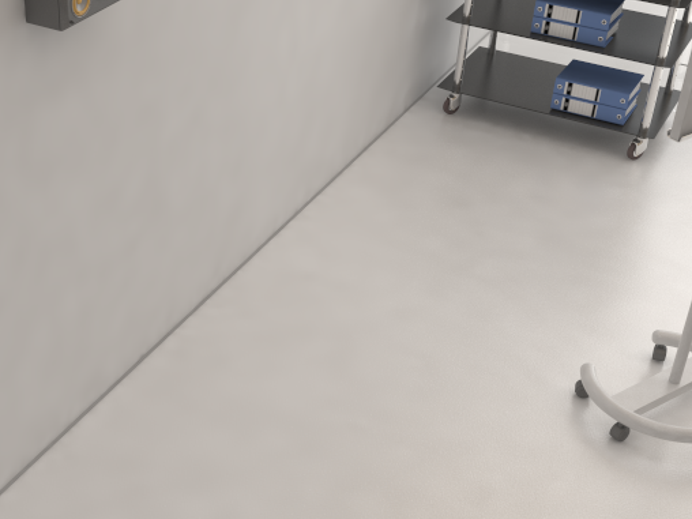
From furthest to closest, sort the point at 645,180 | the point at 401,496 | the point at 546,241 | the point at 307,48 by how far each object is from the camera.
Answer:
the point at 645,180
the point at 546,241
the point at 307,48
the point at 401,496

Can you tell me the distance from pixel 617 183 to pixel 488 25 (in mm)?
892

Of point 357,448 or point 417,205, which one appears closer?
point 357,448

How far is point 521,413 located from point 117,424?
4.14 ft

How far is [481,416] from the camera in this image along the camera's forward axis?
382 centimetres

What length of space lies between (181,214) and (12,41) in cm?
115

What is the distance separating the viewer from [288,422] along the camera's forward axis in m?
3.71

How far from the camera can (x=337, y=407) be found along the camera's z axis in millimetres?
3793

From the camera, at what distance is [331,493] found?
3.46 meters

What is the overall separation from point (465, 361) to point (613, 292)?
2.46 ft

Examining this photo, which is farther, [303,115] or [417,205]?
[417,205]

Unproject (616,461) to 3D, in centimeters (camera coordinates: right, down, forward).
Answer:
(81, 61, 369)

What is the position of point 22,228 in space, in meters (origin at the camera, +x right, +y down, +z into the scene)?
(-0.84, -0.08, 3.09)

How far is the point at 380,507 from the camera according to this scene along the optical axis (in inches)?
135

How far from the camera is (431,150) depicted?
535 cm

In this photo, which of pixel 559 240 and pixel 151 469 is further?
pixel 559 240

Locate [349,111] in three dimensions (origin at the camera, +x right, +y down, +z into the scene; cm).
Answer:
(1, -61, 502)

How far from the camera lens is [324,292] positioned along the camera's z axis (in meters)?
4.35

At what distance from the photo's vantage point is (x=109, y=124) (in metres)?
3.34

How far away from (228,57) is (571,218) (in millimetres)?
1709

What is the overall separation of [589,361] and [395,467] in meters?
0.89

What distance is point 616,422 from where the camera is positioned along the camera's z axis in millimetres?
3764

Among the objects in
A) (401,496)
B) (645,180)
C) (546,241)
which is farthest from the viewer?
(645,180)
